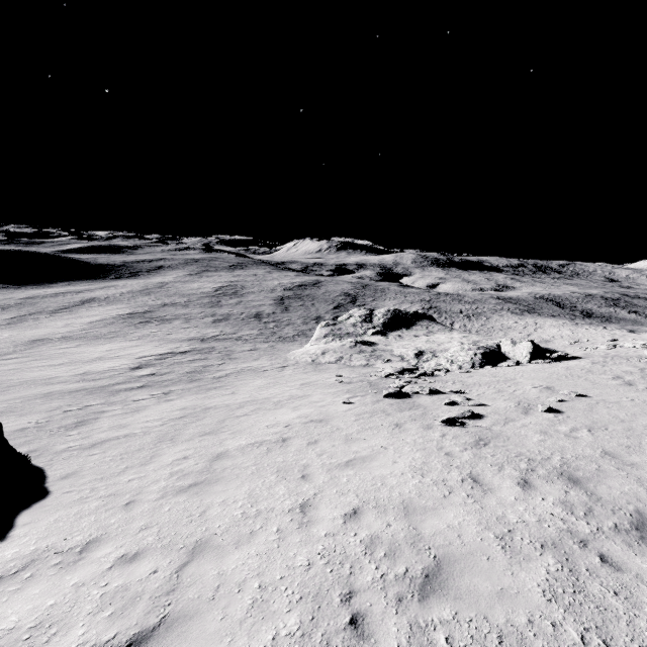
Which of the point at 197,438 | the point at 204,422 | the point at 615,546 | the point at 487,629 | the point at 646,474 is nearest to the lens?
the point at 487,629

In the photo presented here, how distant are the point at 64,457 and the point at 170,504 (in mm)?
5824

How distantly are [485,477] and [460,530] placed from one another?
2.31 meters

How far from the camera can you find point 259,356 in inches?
1326

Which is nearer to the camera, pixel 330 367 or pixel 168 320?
pixel 330 367

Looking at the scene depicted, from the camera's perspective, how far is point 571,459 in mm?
8477

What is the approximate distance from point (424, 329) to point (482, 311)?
34114 mm

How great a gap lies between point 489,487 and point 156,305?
240ft

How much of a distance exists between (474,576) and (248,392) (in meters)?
15.4

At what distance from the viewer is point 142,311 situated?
207ft

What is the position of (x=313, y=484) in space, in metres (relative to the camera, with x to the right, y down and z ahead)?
(-0.24, 3.96, 7.94)

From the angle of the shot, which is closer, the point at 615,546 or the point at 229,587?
the point at 229,587

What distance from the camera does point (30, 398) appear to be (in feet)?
60.2

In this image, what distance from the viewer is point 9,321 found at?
5712 centimetres

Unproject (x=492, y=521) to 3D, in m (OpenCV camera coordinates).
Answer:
(3.23, 3.78, 6.18)

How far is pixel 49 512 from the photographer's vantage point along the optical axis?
7379mm

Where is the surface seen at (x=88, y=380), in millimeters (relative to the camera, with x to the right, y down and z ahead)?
(-16382, 3981, 22547)

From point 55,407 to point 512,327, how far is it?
61.9m

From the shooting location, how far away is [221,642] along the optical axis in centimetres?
405

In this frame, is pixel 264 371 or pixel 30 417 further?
pixel 264 371

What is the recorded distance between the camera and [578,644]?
3.86 metres

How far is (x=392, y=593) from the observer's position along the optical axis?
4.64 meters

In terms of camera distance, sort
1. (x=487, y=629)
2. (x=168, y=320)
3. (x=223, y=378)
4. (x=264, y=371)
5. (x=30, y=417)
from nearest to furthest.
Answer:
(x=487, y=629), (x=30, y=417), (x=223, y=378), (x=264, y=371), (x=168, y=320)
